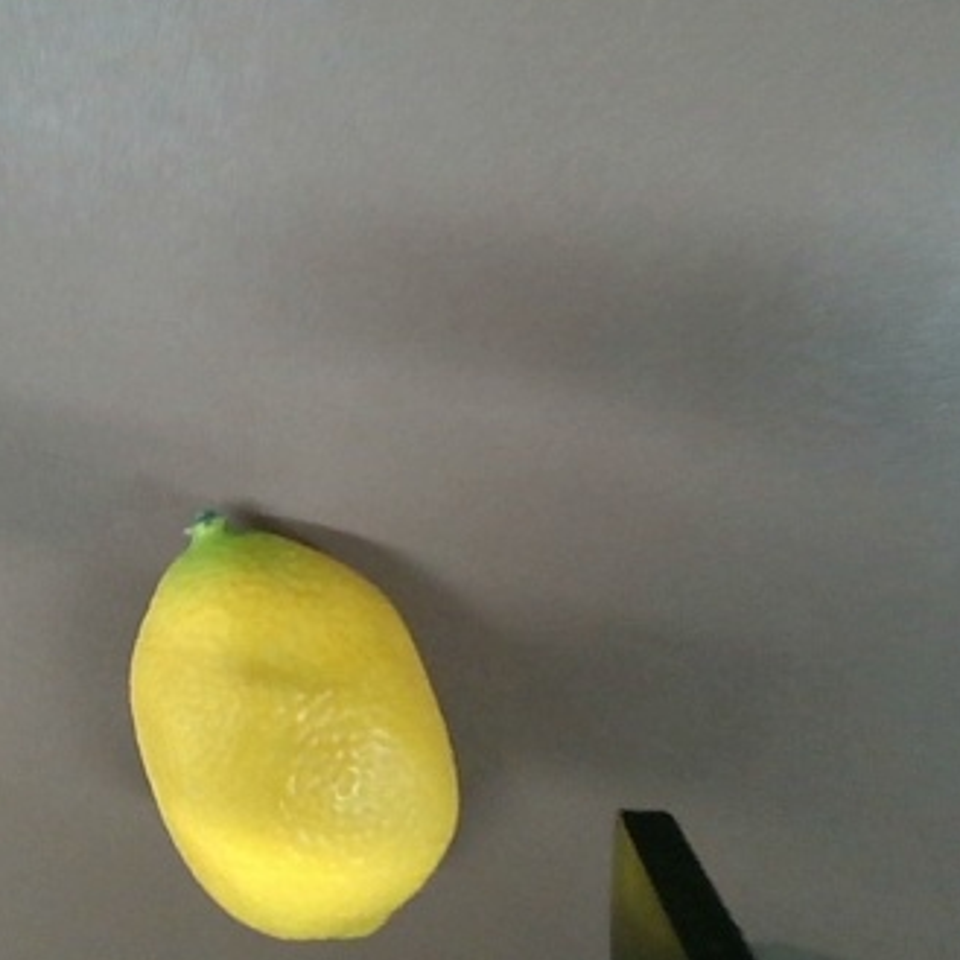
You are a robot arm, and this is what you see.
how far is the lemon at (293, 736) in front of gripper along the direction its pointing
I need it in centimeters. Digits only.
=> 4.8
